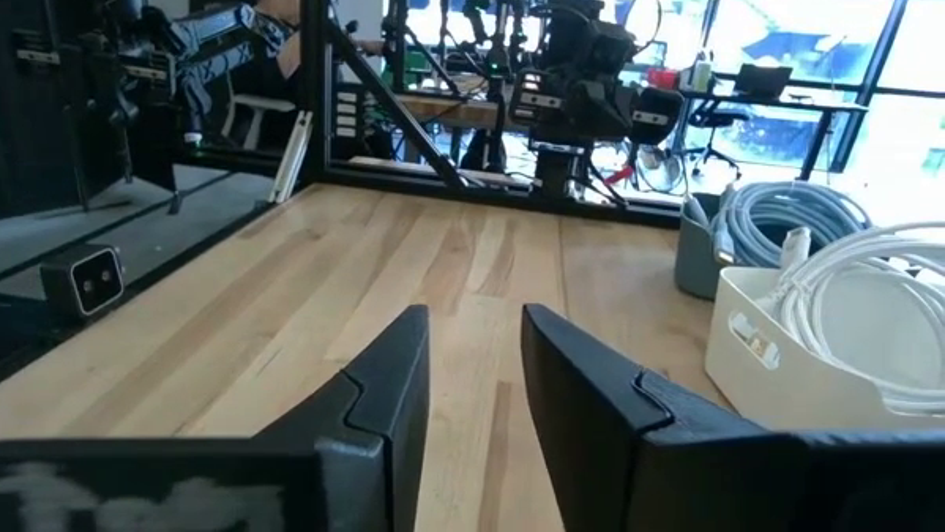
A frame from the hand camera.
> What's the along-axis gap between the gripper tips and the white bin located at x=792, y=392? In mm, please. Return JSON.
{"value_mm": 161}
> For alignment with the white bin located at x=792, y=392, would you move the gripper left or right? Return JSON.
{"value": "right"}
